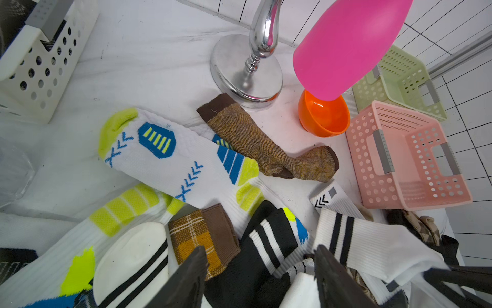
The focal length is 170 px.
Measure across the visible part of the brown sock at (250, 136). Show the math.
Real span ≈ 25.8 cm
Opposite edges: (197, 109), (331, 178)
Span in the image = sqrt((331 - 197)^2 + (178 - 109)^2) = 151 px
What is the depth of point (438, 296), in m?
0.207
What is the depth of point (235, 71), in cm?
30.8
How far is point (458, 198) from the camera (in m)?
0.424
